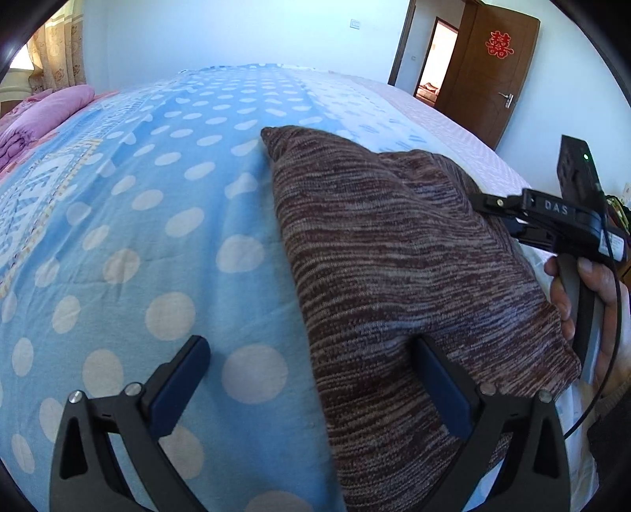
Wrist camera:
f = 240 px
### Tell me how far it is between point <387, 350> and point <295, 475>.
Options: 36mm | 70mm
70mm

### Please compare point <220, 164> and point <317, 267> and say which is nearer to the camera.
Options: point <220, 164> | point <317, 267>
point <317, 267>

### Is point <295, 475> more distant from the camera than 200mm?
Options: Yes | No
No

### distance camera point <197, 146>
Options: 394mm | 229mm | 133mm | 677mm
229mm

